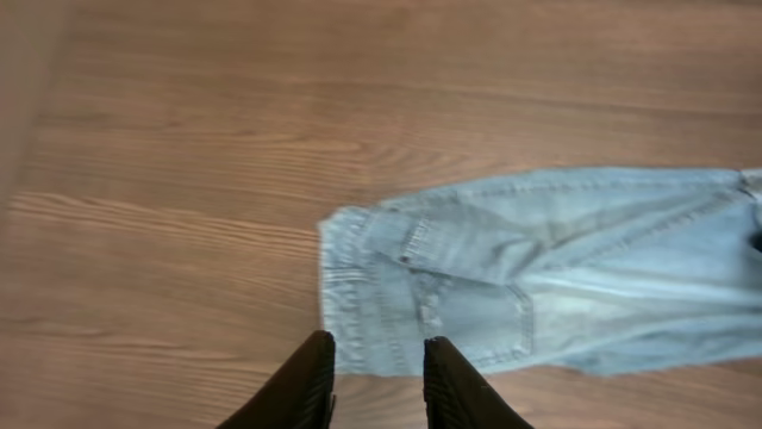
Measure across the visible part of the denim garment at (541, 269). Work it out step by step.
True size ≈ 22.8 cm
Edges: (540, 171), (542, 364)
Size in pixels = sqrt((542 - 540)^2 + (364 - 171)^2) = 193 px
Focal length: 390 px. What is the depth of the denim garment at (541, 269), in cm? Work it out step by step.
Depth = focal length * true size / size in pixels = 390 * 22.8 / 193 = 46.1 cm
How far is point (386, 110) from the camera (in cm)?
51.2
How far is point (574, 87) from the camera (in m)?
0.499
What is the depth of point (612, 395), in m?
0.425
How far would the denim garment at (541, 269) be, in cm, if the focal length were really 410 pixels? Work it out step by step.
Depth = focal length * true size / size in pixels = 410 * 22.8 / 193 = 48.4 cm
